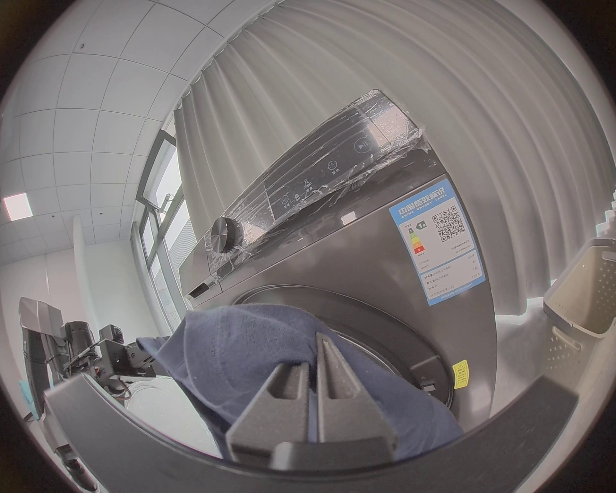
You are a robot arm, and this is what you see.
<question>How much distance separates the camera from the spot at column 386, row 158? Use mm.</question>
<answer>137 millimetres</answer>
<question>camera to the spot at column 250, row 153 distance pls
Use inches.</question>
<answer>32.9 inches</answer>
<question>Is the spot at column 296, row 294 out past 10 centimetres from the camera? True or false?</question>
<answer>true</answer>
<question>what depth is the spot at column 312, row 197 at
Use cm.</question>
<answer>17.6 centimetres</answer>
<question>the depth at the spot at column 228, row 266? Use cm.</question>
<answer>26.5 centimetres</answer>
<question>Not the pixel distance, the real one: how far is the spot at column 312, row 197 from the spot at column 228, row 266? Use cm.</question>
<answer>18.6 centimetres</answer>
